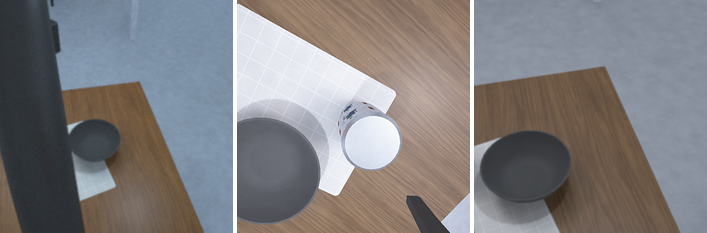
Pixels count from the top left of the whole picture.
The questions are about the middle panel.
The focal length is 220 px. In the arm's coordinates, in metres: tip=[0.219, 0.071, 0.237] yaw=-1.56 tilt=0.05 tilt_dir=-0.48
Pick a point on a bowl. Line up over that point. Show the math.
Bowl: pixel (262, 170)
Where the gripper would land: (323, 109)
Gap right in the picture ≈ -0.101 m
Gap up in the picture ≈ -0.107 m
Picture right, in the arm's axes = (cos(yaw), sin(yaw)) = (cos(-1.56), sin(-1.56)) = (0.011, -1.000)
Picture up, in the arm's axes = (-sin(yaw), cos(yaw)) = (1.000, 0.011)
Move = gap right * picture right + gap up * picture up = -0.101 * (0.011, -1.000) + (-0.107) * (1.000, 0.011) = (-0.108, 0.100) m
Goal = tip + move = (0.219, 0.071) + (-0.108, 0.100) = (0.111, 0.171) m
Length of the move = sqrt((-0.108)^2 + 0.100^2) = 0.147 m
Lined up already (within 0.02 m)? 0.147 >= 0.02, so no
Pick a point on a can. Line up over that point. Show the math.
Can: pixel (369, 136)
Where the gripper would land: (323, 109)
Gap right in the picture ≈ 0.056 m
Gap up in the picture ≈ -0.014 m
Picture right, in the arm's axes = (cos(yaw), sin(yaw)) = (cos(-1.56), sin(-1.56)) = (0.011, -1.000)
Picture up, in the arm's axes = (-sin(yaw), cos(yaw)) = (1.000, 0.011)
Move = gap right * picture right + gap up * picture up = 0.056 * (0.011, -1.000) + (-0.014) * (1.000, 0.011) = (-0.013, -0.056) m
Goal = tip + move = (0.219, 0.071) + (-0.013, -0.056) = (0.206, 0.015) m
Length of the move = sqrt((-0.013)^2 + (-0.056)^2) = 0.057 m
Lined up already (within 0.02 m)? 0.057 >= 0.02, so no
